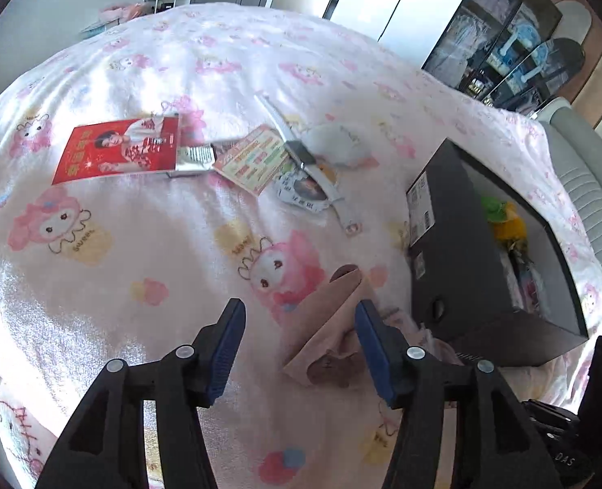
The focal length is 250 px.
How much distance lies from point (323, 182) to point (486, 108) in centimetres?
132.1

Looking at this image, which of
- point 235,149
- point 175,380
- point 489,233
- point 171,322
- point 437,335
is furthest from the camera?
point 235,149

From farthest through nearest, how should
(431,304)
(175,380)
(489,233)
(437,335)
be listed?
(431,304)
(437,335)
(489,233)
(175,380)

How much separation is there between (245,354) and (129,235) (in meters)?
0.124

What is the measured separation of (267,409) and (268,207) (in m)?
0.167

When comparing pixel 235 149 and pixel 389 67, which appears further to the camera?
pixel 389 67

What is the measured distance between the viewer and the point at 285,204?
0.234 m

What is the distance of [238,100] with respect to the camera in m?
0.290

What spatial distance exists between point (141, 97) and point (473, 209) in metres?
0.397

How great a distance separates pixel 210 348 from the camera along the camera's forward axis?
0.078 m

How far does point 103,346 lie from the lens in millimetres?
94

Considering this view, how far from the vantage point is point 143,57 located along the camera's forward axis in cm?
27.6

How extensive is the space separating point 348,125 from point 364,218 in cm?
12.8

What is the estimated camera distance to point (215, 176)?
0.230 m

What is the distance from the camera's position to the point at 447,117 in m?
0.603

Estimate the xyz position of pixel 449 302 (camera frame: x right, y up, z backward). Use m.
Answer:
(0.126, -0.050, -0.181)

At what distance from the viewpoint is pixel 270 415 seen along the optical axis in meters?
0.120

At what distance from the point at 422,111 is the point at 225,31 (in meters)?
0.549

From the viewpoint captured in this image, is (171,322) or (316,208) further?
(316,208)

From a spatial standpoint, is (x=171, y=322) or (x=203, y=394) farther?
(x=171, y=322)

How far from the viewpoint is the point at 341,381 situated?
14.8 centimetres

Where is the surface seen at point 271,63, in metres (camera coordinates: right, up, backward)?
(-0.054, 0.338, -0.375)

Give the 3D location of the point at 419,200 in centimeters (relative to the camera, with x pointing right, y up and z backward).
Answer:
(15.2, 5.6, -29.0)
